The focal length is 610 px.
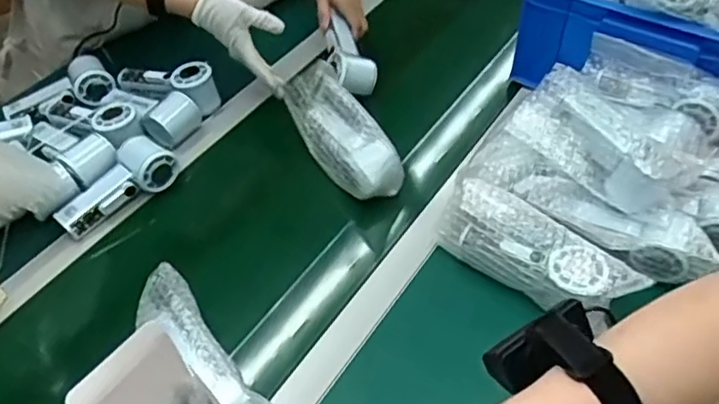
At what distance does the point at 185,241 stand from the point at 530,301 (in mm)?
907

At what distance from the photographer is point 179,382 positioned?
414mm

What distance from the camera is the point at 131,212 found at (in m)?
0.759

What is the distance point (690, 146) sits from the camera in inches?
26.11

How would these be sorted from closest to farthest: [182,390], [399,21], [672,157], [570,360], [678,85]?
[570,360]
[182,390]
[672,157]
[678,85]
[399,21]

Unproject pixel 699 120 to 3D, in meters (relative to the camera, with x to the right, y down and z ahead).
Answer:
(0.380, -0.091, 0.680)

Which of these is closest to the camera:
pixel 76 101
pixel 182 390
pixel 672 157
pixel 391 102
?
pixel 182 390

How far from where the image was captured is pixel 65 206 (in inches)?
28.83

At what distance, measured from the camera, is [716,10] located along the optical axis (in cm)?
66.7

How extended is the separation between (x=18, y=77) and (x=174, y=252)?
0.676 meters

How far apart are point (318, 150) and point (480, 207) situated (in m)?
0.230

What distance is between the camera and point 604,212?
0.669m

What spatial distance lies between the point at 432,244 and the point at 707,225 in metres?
0.292

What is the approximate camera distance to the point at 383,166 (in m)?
0.715

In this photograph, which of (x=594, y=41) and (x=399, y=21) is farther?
(x=399, y=21)

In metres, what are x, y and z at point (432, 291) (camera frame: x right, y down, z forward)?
(0.085, 0.104, 0.710)

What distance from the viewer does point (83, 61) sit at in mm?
889

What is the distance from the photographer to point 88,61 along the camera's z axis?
892mm

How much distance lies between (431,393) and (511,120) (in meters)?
0.337

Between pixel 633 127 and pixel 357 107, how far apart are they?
12.54 inches

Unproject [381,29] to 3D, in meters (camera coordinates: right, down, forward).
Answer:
(0.048, -0.383, 1.353)

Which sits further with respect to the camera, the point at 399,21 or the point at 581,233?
the point at 399,21

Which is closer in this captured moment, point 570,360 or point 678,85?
point 570,360
